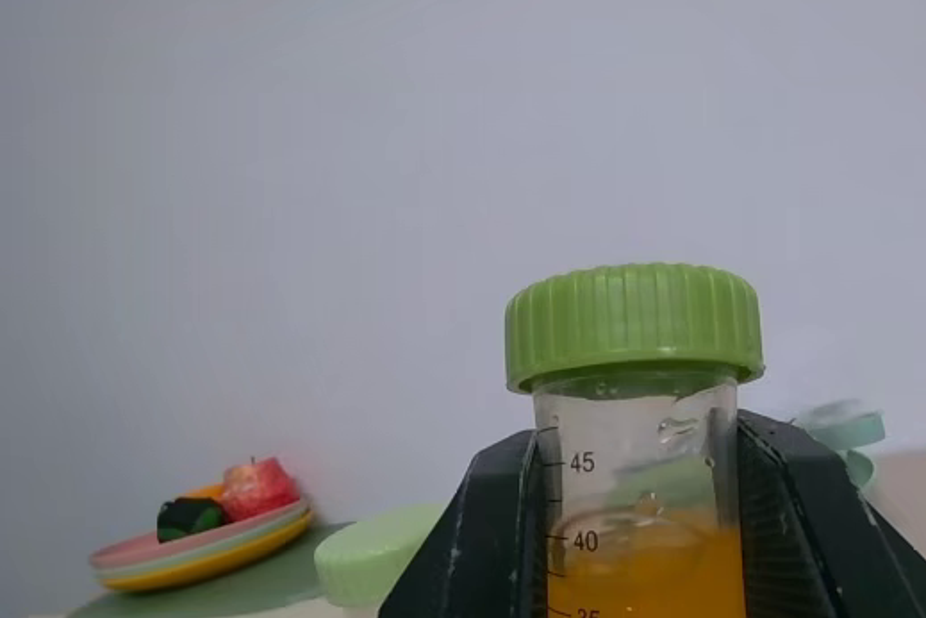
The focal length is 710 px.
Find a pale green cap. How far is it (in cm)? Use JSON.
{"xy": [625, 313], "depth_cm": 8.4}
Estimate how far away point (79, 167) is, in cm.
79.6
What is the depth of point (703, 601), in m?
0.09
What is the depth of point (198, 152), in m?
0.76
